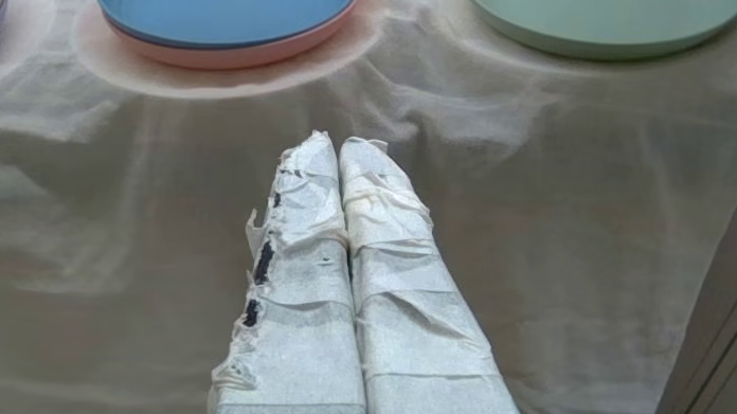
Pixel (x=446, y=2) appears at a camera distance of 52.5 centimetres.
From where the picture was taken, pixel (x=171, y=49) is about 43.7 centimetres away.
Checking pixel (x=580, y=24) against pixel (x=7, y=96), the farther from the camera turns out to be pixel (x=580, y=24).
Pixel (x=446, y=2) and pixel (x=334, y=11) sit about 8.7 centimetres from each other.
